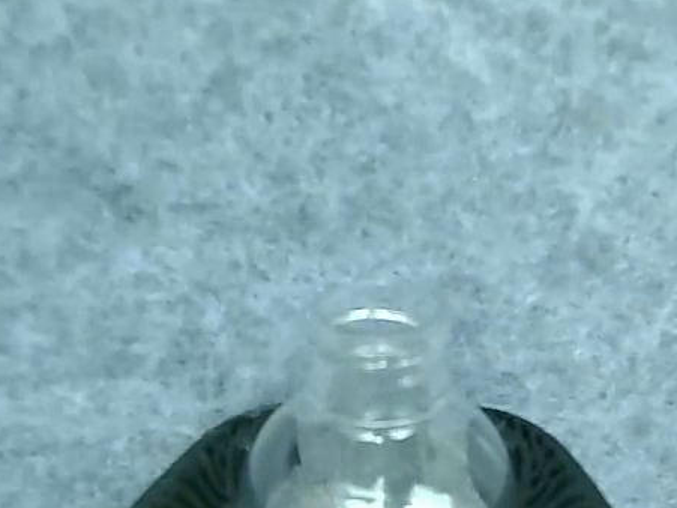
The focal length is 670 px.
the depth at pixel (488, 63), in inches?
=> Roughly 4 inches.
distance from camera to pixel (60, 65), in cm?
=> That's 11 centimetres.
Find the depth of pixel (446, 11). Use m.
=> Close to 0.11 metres.
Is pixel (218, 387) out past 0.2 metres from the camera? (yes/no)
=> no
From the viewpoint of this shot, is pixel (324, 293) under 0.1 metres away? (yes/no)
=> no
